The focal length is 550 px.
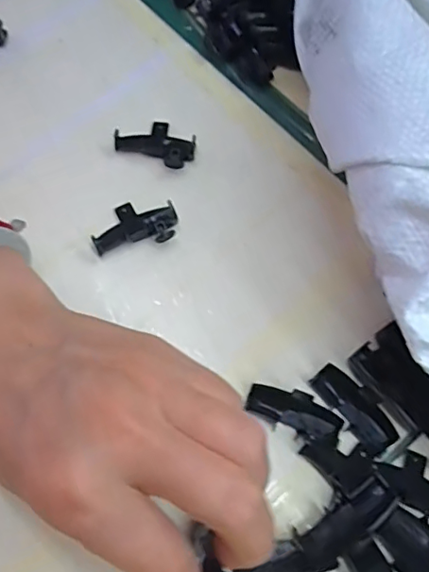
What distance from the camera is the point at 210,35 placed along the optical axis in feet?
0.991

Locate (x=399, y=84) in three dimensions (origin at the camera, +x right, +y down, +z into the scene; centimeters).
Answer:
(6.2, -6.8, 18.4)

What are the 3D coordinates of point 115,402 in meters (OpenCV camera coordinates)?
(-0.030, 0.035, 0.168)

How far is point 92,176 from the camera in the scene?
275 millimetres

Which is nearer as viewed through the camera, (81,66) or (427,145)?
(427,145)

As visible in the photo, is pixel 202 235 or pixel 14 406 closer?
pixel 14 406

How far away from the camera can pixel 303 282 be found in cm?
26.0

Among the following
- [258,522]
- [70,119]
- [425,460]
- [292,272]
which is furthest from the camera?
[70,119]

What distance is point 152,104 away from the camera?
0.953 feet

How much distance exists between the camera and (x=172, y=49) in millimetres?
306

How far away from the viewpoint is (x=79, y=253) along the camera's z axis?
0.856 ft

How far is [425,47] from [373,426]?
15.0cm

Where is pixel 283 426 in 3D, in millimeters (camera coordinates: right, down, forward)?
(29, 59, 239)

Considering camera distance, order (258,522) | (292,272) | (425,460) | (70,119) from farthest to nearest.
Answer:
(70,119) → (292,272) → (425,460) → (258,522)

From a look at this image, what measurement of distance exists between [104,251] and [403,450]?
159 millimetres

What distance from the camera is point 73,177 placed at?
0.908ft

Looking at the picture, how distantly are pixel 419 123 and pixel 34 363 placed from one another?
0.147m

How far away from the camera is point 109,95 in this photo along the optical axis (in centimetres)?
29.8

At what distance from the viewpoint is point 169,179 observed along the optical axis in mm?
279

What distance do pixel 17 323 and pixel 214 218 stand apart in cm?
11.4

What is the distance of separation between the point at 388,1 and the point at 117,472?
0.183 m

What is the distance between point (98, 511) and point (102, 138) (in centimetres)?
19.0

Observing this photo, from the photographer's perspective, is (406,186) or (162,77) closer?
(406,186)
